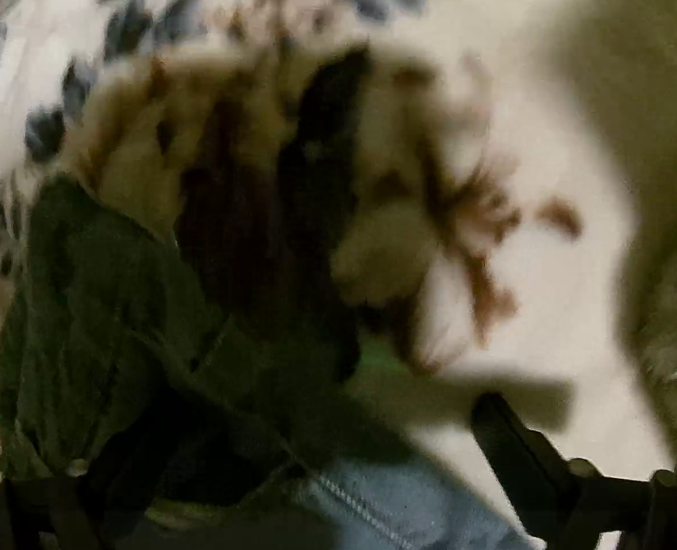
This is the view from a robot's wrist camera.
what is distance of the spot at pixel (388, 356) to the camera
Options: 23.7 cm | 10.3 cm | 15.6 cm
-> 10.3 cm
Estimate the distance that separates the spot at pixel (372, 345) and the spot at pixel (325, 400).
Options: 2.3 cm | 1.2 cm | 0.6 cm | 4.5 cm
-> 2.3 cm
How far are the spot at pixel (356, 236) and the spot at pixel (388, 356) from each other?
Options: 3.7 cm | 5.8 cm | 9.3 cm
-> 3.7 cm
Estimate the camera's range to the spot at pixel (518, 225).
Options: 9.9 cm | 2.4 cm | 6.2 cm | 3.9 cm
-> 9.9 cm
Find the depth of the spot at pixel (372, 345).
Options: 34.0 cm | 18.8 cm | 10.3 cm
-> 10.3 cm
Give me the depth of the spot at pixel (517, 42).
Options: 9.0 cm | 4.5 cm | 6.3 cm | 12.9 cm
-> 9.0 cm
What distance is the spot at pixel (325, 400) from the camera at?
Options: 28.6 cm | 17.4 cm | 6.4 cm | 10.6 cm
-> 10.6 cm
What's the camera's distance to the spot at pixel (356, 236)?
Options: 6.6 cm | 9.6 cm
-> 9.6 cm
